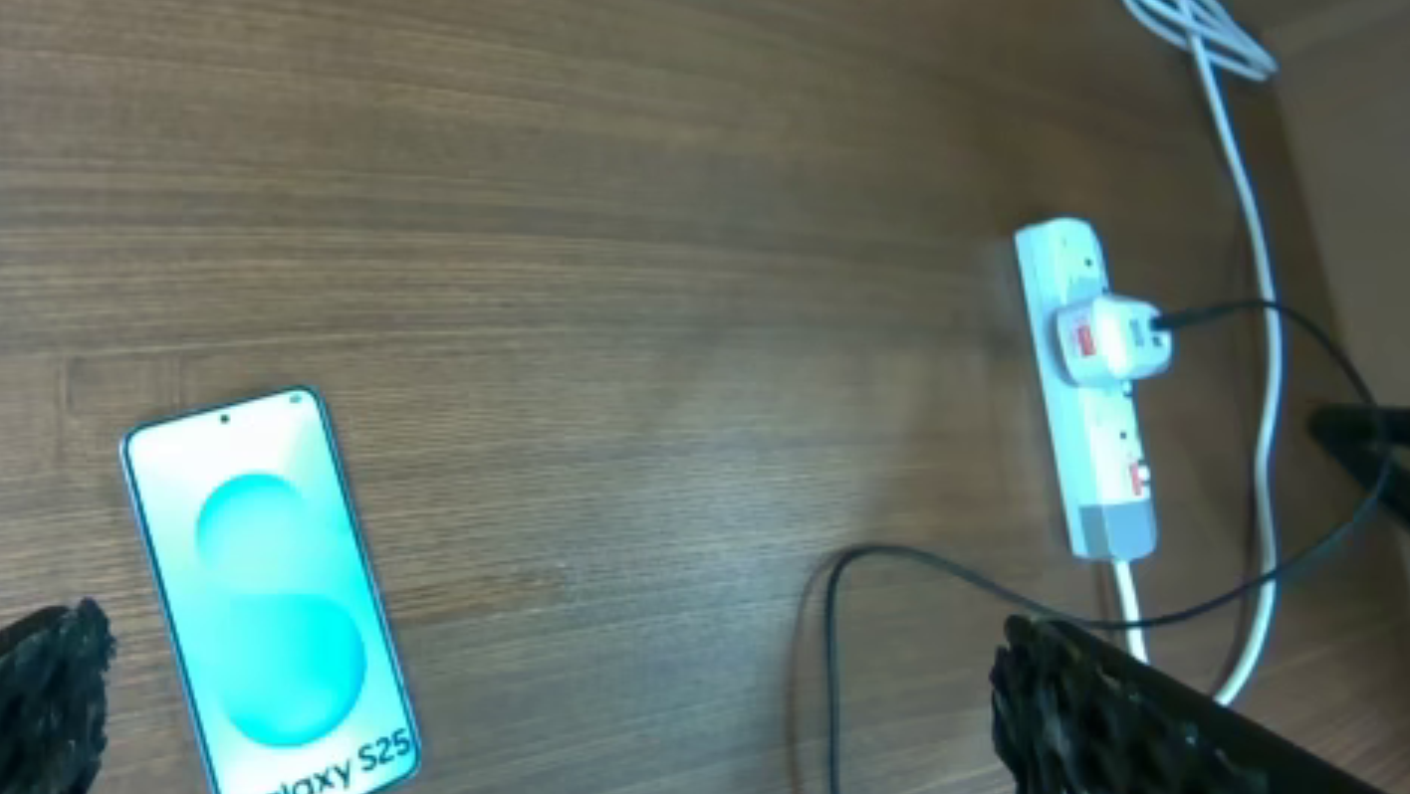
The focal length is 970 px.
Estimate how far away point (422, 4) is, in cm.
42.6
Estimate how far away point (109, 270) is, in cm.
33.8
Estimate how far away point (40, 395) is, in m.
0.318
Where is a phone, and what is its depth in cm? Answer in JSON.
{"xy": [237, 479], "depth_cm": 33.6}
